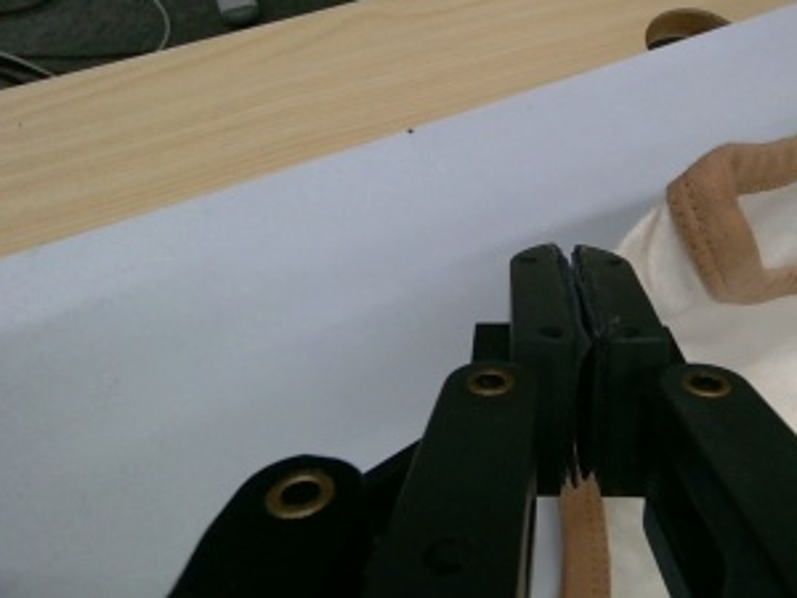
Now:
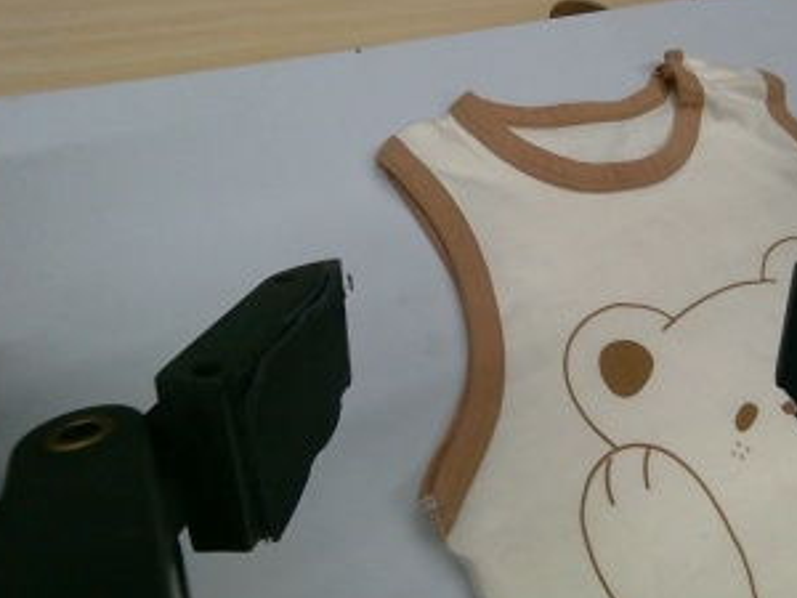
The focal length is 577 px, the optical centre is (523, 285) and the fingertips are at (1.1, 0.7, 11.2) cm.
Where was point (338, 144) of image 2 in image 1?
[394, 262]
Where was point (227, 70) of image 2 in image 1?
[262, 178]
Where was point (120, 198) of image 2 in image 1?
[144, 365]
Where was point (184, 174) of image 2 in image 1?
[215, 324]
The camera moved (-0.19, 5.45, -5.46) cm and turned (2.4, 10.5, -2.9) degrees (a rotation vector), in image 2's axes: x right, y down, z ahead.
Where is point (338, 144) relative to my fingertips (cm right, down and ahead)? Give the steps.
Same point in image 1: (394, 262)
Lens distortion: small
Corrected for the turn = (394, 262) rotated by (-2.4, -10.5, 2.9) degrees = (278, 276)
Disparity in y = 276 - 144 = 132 px
Pixels from centre = 276 - 285 = -9 px
Depth = (focal length * move down - pixels from centre * move ahead) / disparity = (577 * 5.45 - (-9) * (-5.46)) / 132 = (3144.65 - 49.14) / 132 = 3095.51 / 132 = 23.5 cm
Right of the camera = (x - centre x) * depth / focal length = (338 - 523) * 23.5 / 577 = -7.5 cm
Down from the camera = (y - centre y) * depth / focal length = (144 - 285) * 23.5 / 577 = -5.7 cm
From the fingertips = (right, down, depth) - fingertips = (-7.5, -5.7, 23.5) - (1.1, 0.7, 11.2) = (-8.6, -6.4, 12.3) cm
Between the fingers? no
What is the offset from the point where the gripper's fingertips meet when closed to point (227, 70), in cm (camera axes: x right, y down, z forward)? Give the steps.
Same point in image 1: (262, 178)
Lens distortion: small
Corrected for the turn = (262, 178) rotated by (-2.4, -10.5, 2.9) degrees = (130, 175)
Disparity in y = 175 - 70 = 105 px
Pixels from centre = 175 - 285 = -110 px
Depth = (focal length * move down - pixels from centre * move ahead) / disparity = (577 * 5.45 - (-110) * (-5.46)) / 105 = (3144.65 - 600.6) / 105 = 2544.05 / 105 = 24.2 cm
Right of the camera = (x - centre x) * depth / focal length = (227 - 523) * 24.2 / 577 = -12.4 cm
Down from the camera = (y - centre y) * depth / focal length = (70 - 285) * 24.2 / 577 = -9.0 cm
From the fingertips = (right, down, depth) - fingertips = (-12.4, -9.0, 24.2) - (1.1, 0.7, 11.2) = (-13.5, -9.7, 13.0) cm
Between the fingers? no
